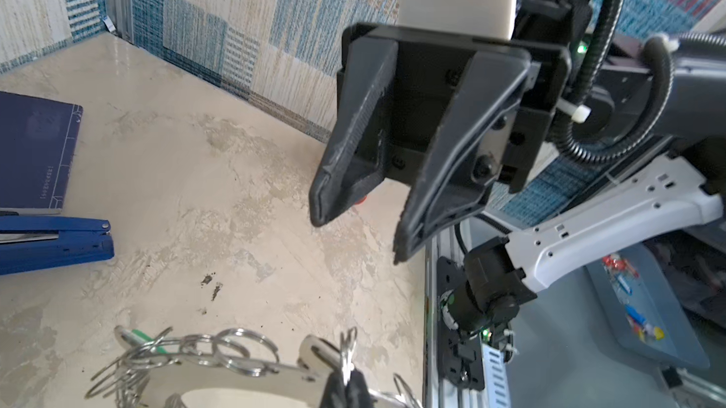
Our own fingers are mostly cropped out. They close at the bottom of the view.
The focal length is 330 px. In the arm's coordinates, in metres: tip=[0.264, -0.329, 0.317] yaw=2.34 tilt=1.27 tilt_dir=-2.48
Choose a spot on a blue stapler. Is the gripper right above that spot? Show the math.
Blue stapler: pixel (8, 246)
Going straight down, the gripper lands at: (340, 387)
Gap right in the image ≈ -0.254 m
Gap up in the image ≈ 0.172 m
Image right, in the arm's axes = (cos(yaw), sin(yaw)) = (cos(2.34), sin(2.34)) = (-0.696, 0.718)
Image up, in the arm's axes = (-sin(yaw), cos(yaw)) = (-0.718, -0.696)
Move = gap right · image right + gap up · image up = -0.254 · (-0.696, 0.718) + 0.172 · (-0.718, -0.696) = (0.053, -0.302) m
Target = tip + move = (0.264, -0.329) + (0.053, -0.302) = (0.317, -0.631) m
Length of the move = √(0.053² + (-0.302)²) = 0.307 m
Lined up (within 0.02 m)? 0.307 ≥ 0.02, so no
